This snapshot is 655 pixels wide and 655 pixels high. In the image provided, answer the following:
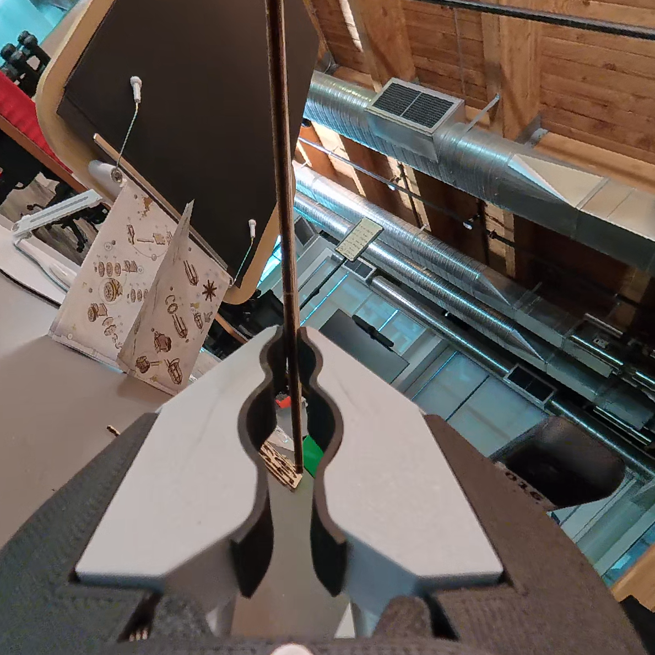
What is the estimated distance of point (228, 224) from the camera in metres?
0.563

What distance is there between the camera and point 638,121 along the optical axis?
3.169 m

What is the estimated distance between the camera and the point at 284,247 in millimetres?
129

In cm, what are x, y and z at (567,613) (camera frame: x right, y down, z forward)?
(3.2, 3.9, 5.9)

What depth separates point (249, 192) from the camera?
0.592m

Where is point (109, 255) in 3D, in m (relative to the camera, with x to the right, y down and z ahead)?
(-0.205, -0.064, 0.405)

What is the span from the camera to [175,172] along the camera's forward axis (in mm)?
479

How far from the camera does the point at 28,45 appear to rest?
1.743 meters

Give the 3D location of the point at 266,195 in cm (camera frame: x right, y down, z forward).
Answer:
(-9.0, -17.6, 62.5)

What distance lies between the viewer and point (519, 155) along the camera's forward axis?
3.088m

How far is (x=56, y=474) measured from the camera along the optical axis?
22.0cm

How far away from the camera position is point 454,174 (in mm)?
3471

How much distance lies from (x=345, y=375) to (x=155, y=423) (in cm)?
4.5
